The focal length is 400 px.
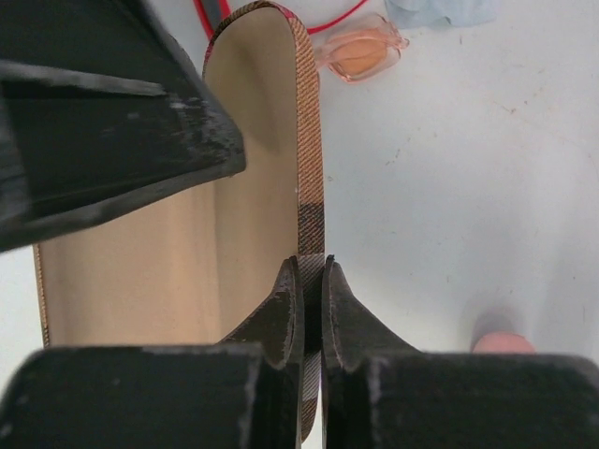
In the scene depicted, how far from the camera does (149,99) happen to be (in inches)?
3.67

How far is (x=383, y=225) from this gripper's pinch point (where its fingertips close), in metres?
0.211

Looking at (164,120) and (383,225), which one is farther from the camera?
(383,225)

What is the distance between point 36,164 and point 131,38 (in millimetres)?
37

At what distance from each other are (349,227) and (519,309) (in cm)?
19.9

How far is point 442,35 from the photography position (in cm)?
37.5

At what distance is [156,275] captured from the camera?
0.533ft

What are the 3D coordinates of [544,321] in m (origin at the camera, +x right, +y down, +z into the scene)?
(0.249, 0.098, 0.395)

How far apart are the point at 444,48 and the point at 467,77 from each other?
36 millimetres

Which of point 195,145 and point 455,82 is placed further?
point 455,82

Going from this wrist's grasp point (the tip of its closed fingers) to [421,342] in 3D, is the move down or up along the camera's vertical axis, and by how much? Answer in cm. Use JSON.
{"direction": "down", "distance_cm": 8.9}

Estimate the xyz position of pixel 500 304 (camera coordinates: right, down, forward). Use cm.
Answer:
(19.5, 7.7, 38.0)

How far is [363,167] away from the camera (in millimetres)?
346

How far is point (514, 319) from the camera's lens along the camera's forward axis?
0.384m

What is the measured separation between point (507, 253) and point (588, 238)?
112 millimetres

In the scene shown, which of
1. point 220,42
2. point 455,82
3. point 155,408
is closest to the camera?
point 155,408

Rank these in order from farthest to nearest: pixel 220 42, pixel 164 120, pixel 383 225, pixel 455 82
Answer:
pixel 455 82, pixel 383 225, pixel 220 42, pixel 164 120

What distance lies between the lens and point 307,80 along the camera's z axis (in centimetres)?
12.4

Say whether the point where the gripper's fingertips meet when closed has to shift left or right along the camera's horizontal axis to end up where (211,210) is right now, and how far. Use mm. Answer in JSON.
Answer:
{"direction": "left", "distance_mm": 42}

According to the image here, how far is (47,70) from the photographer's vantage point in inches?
2.87

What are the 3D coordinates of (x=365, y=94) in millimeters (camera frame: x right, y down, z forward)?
(58, -114, 349)

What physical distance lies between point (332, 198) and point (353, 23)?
0.506ft

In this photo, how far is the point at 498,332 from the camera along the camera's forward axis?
0.365 m

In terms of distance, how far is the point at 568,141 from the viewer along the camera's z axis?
0.415 metres

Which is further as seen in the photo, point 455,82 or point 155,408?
point 455,82

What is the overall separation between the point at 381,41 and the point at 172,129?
302 millimetres

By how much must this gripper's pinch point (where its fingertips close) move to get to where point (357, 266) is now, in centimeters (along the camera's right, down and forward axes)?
(4.4, 1.8, 19.1)
